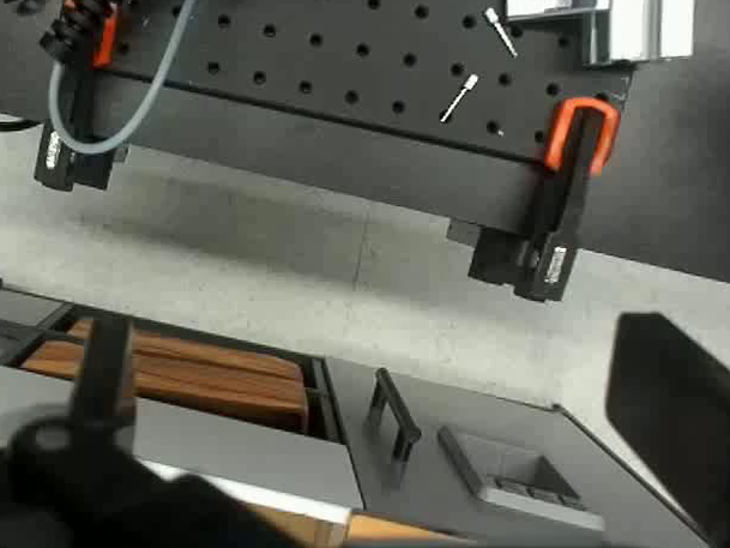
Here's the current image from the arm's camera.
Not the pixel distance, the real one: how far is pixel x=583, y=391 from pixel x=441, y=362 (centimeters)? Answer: About 19.7 cm.
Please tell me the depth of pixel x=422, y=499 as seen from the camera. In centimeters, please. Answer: About 74.7 cm.
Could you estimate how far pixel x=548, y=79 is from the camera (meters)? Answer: About 0.546 m.
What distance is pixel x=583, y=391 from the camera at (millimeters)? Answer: About 1291 mm.
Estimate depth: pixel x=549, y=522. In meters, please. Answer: About 0.788 m.
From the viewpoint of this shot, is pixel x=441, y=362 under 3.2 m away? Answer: Yes.
